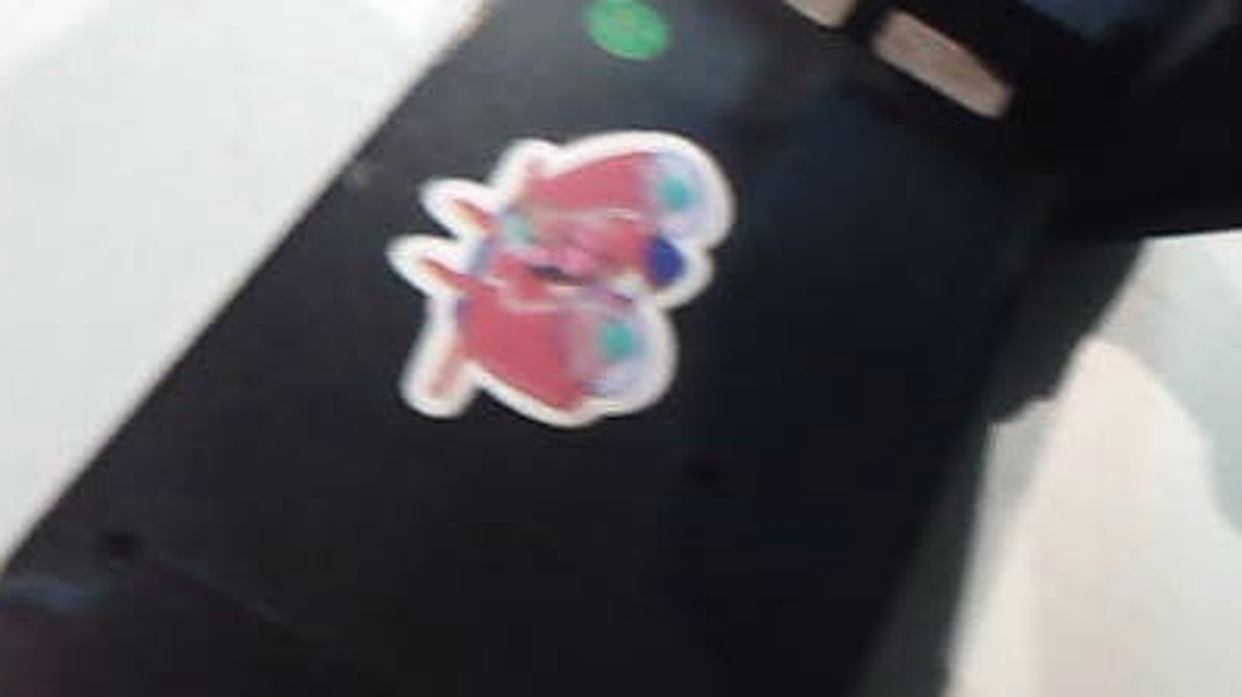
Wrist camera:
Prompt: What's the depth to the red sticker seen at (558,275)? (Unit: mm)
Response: 163 millimeters

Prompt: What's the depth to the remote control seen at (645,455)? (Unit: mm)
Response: 155 millimeters

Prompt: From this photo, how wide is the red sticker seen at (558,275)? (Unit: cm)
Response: 3.4 centimeters

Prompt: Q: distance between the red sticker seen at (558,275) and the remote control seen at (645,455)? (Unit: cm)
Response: 2.4 centimeters

